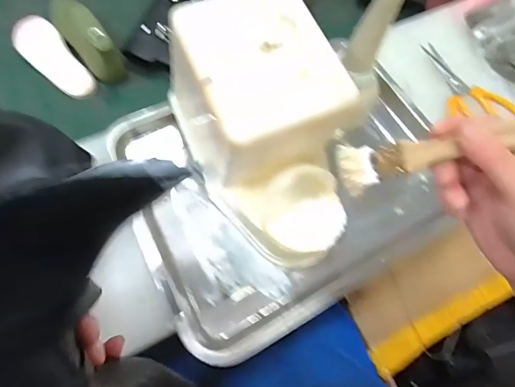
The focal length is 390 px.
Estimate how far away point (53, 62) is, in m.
0.57
